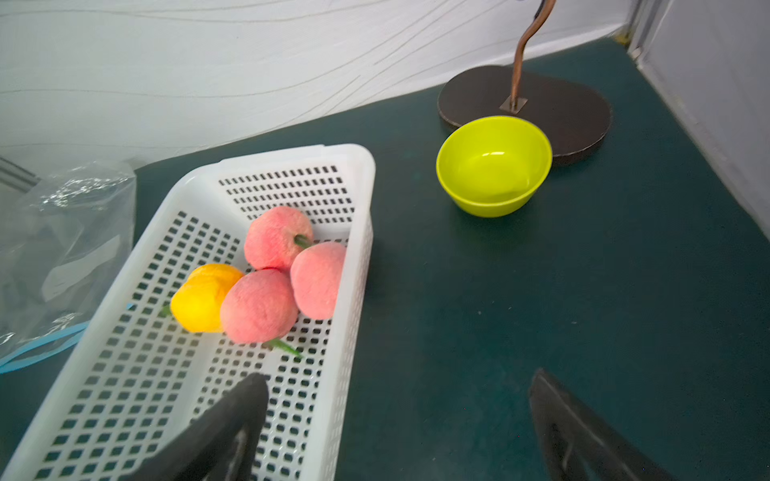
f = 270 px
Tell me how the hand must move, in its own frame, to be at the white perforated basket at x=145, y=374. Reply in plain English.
The hand-frame displacement from the fingertips to the white perforated basket at x=145, y=374 is 10.2 inches to the left, 6.3 inches down and 5.0 inches forward.

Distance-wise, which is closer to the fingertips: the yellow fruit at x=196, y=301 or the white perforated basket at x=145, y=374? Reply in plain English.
For the yellow fruit at x=196, y=301 versus the white perforated basket at x=145, y=374, the item nearer the tool tip is the yellow fruit.

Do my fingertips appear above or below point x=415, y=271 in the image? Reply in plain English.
In the image, the fingertips are below point x=415, y=271.

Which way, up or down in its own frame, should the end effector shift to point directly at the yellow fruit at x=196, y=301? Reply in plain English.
In the end effector's frame, pointing straight at the yellow fruit at x=196, y=301 requires the gripper to move down.

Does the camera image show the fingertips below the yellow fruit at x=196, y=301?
Yes.

